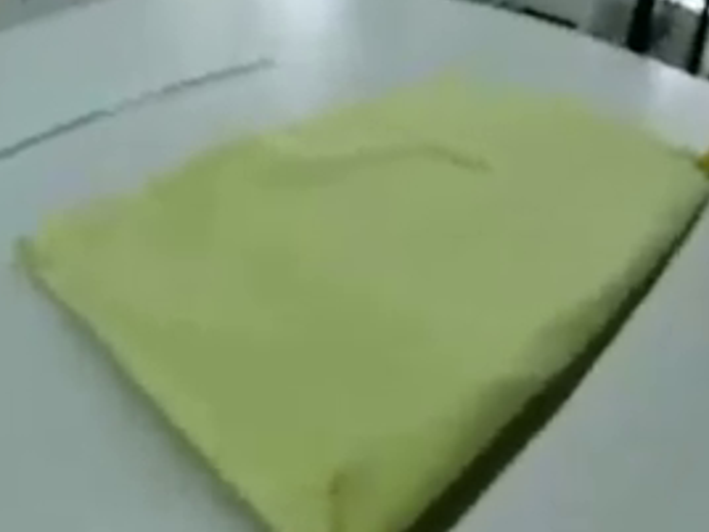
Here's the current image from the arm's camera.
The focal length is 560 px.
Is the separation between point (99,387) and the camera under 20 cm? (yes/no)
yes
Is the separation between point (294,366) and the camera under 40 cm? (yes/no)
yes
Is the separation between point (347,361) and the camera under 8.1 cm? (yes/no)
no
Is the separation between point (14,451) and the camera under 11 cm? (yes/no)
no
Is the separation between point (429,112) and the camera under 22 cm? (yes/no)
no
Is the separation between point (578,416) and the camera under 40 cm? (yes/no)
yes
